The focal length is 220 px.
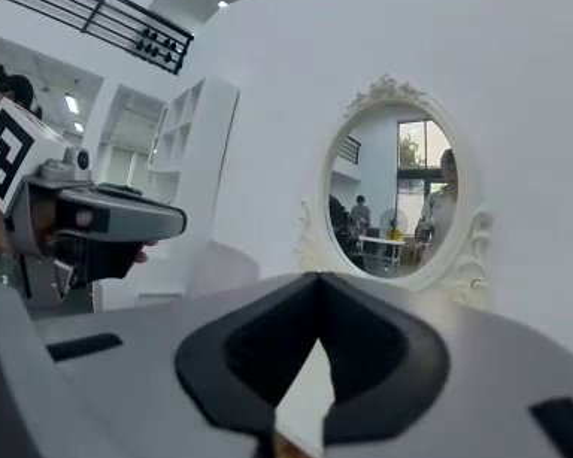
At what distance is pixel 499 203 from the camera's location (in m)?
0.405

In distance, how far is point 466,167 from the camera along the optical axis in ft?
1.477

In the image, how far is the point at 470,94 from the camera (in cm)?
42.0

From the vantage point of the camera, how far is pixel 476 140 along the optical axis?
1.403ft

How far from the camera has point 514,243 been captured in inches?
15.23

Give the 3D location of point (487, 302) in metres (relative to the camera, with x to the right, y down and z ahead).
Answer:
(0.462, 0.206, 0.428)

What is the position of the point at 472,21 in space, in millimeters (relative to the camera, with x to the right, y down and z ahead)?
(593, -625, 368)

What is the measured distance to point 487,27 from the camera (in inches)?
13.48

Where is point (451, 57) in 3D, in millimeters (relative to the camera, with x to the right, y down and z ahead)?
(500, -494, 437)

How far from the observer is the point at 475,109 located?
419 millimetres

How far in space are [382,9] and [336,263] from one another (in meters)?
1.029

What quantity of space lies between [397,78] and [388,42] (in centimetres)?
18.4

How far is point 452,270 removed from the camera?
0.481 m

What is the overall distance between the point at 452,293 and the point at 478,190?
263 millimetres

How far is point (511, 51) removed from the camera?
31.6 cm

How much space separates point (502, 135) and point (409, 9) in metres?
0.616
